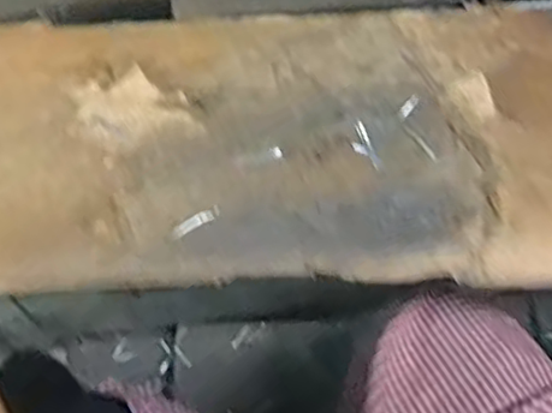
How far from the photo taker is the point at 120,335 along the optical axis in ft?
4.19

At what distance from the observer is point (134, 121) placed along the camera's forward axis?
536mm

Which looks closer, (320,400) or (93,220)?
(93,220)

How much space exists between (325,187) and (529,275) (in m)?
0.14

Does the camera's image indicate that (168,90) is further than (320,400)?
No

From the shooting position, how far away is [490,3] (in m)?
0.59

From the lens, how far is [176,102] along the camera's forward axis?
54.2cm

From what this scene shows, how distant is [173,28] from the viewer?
564 mm

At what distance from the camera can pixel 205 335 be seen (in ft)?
3.81

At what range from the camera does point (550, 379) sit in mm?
649

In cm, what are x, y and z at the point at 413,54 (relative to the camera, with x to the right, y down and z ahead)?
(10.0, -11.2, 55.7)

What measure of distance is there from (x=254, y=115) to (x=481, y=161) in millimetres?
158

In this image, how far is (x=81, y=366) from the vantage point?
3.946 ft

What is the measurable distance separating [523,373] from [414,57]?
0.907ft

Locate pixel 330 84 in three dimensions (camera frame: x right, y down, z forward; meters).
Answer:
(0.039, -0.089, 0.549)

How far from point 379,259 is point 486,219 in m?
0.07

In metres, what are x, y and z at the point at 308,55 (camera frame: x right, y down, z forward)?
(0.024, -0.111, 0.555)

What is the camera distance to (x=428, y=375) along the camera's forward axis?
64.4 cm

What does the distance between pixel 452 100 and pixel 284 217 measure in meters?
0.15

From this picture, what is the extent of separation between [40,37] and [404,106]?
10.79 inches
